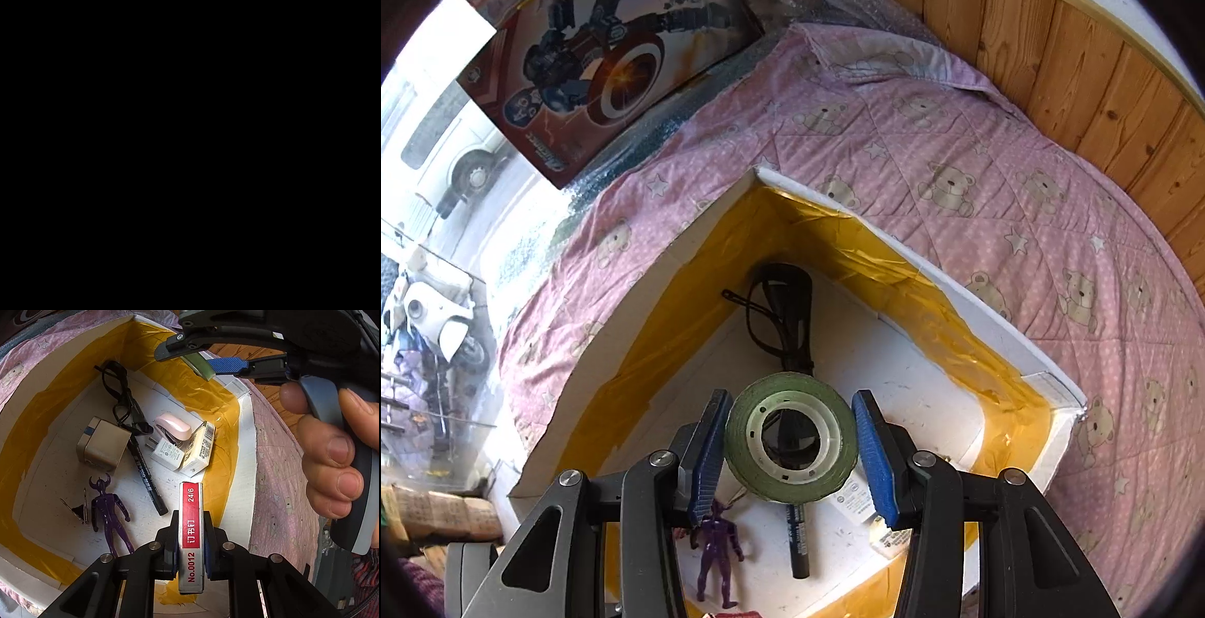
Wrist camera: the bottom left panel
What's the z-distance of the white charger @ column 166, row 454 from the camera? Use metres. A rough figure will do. 0.22 m.
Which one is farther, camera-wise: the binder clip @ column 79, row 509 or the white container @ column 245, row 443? The white container is farther.
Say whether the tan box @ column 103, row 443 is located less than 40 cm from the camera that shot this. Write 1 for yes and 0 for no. 1
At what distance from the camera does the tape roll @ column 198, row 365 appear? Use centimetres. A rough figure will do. 11 cm, roughly.
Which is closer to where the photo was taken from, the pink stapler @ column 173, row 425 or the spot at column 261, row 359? That would be the spot at column 261, row 359.
